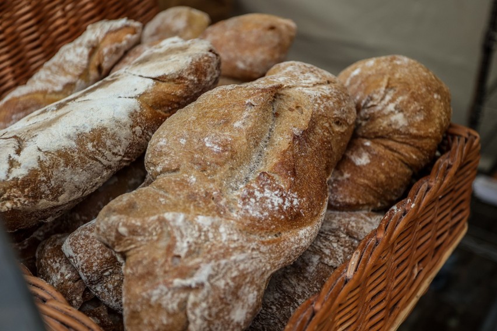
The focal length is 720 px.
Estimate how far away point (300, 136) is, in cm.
65.7
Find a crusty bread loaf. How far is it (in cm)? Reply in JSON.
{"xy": [389, 131], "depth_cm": 76.2}
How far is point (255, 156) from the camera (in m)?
0.643
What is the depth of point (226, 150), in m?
0.629
